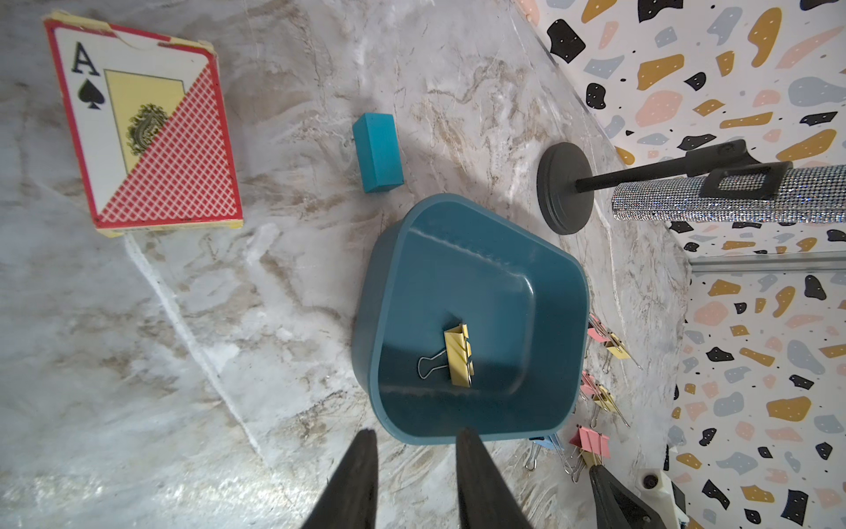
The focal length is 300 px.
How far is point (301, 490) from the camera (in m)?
0.218
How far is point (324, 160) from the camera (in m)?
0.225
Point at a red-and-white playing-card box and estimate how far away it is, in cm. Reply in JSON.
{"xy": [139, 81], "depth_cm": 15.3}
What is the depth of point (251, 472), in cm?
20.1
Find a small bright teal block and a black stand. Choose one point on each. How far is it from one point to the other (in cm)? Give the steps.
Small bright teal block: at (374, 129), depth ~ 22.1 cm
Black stand: at (568, 184), depth ~ 38.1 cm
Gap in the image plane ~ 22.6 cm
Depth gap = 38.1 - 22.1 = 16.0 cm
Distance = sqrt(gap in the image plane**2 + depth gap**2) = sqrt(22.6**2 + 16.0**2) = 27.7 cm
